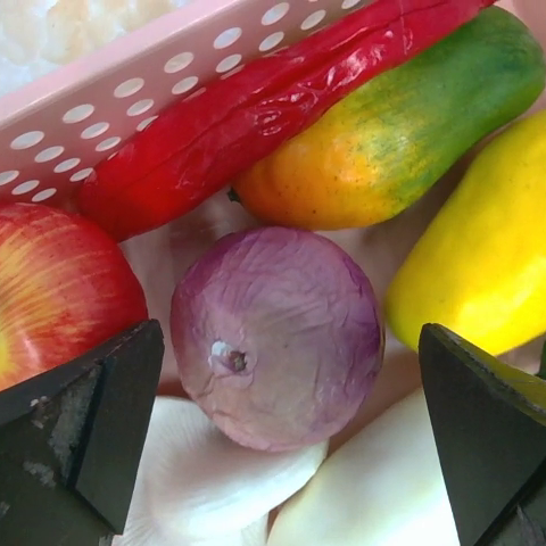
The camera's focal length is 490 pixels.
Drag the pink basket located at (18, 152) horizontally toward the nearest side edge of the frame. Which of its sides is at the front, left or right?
left
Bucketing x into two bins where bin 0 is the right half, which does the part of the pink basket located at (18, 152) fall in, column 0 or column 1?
column 1
